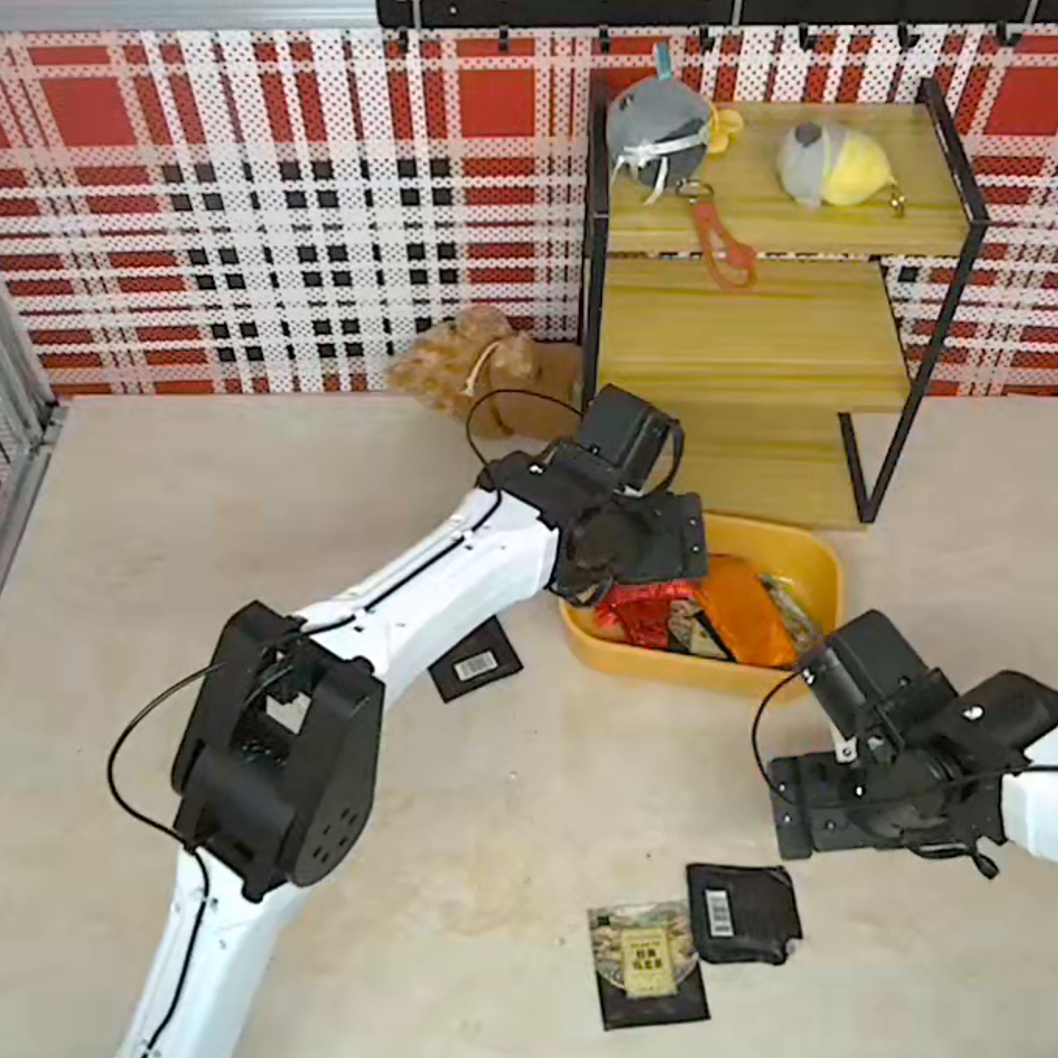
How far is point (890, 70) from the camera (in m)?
1.00
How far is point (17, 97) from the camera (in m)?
1.00
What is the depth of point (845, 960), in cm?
87.5
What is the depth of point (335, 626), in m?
0.60
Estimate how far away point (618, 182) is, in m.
0.88
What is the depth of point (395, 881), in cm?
90.7
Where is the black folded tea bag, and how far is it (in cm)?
(744, 912), 88.2 cm
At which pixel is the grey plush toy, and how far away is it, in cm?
(657, 125), 87.0 cm
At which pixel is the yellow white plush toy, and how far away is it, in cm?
(822, 165), 86.6 cm
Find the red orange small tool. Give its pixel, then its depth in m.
(732, 263), 0.862 m
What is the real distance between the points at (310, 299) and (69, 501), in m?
0.33
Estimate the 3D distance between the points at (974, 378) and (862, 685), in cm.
70.8
